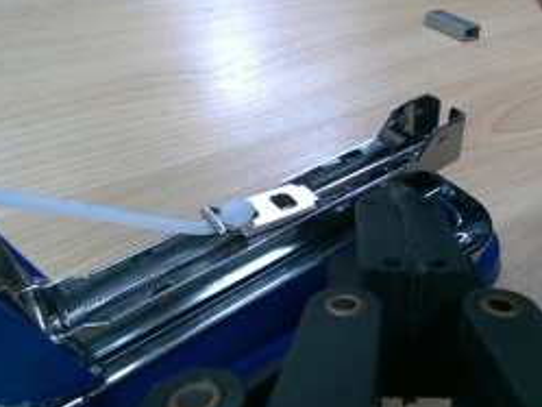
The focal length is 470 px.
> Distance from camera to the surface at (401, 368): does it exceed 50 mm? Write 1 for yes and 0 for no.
1
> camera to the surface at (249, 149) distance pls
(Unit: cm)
18.8 cm.
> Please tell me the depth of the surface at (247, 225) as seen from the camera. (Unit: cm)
9.3 cm.
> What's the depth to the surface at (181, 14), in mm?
323 mm.
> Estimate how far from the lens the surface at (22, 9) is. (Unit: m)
0.340 m.
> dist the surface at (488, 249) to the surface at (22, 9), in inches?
13.5 in.
